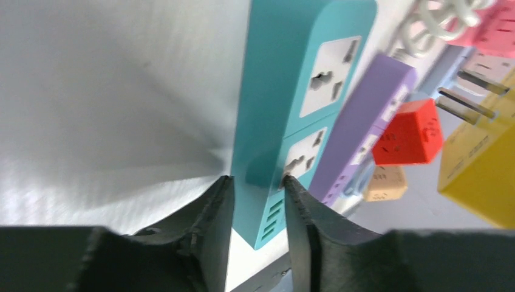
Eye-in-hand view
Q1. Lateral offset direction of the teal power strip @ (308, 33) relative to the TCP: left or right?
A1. right

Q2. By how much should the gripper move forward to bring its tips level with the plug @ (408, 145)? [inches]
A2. 4.2 inches

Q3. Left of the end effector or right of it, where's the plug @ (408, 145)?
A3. right

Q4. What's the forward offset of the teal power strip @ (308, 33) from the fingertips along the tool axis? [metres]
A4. 0.007 metres

